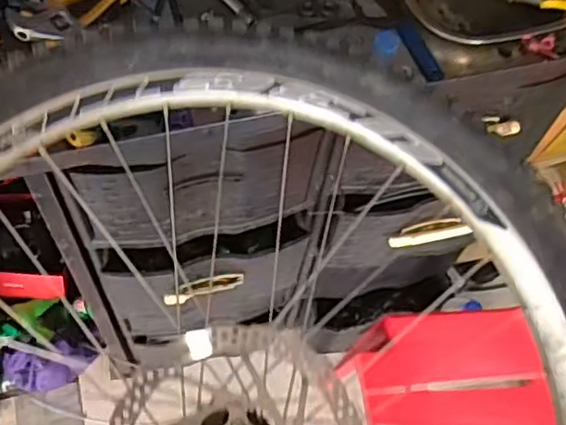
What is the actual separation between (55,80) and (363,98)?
25.3 centimetres

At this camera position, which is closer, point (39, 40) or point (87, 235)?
point (39, 40)

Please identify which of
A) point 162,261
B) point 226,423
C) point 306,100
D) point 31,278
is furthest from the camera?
point 31,278

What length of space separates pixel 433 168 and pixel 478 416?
0.601 m

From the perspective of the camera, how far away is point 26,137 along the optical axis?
483mm

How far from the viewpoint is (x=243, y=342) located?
1.147 metres

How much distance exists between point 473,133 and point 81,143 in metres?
0.369

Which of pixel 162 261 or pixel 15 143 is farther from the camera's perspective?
pixel 162 261

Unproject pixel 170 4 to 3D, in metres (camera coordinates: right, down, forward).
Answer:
(-0.137, -0.254, 0.760)

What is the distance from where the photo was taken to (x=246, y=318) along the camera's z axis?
3.763ft

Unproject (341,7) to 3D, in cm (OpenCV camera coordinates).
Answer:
(7.0, -24.6, 76.5)

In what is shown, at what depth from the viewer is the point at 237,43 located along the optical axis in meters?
0.517

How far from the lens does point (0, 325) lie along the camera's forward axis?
119.9 cm

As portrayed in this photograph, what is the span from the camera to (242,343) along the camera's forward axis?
1.163 meters

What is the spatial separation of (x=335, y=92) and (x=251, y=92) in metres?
0.072

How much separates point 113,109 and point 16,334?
0.856 meters

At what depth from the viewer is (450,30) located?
0.777 meters

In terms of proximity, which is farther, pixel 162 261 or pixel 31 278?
pixel 31 278

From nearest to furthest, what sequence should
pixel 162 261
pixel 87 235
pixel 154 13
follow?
pixel 154 13, pixel 87 235, pixel 162 261

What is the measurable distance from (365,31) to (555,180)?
1.980 ft

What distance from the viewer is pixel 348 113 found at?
547 millimetres

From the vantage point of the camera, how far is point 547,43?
77.2 centimetres

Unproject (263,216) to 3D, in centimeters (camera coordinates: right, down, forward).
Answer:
(-2.8, 0.4, 87.7)
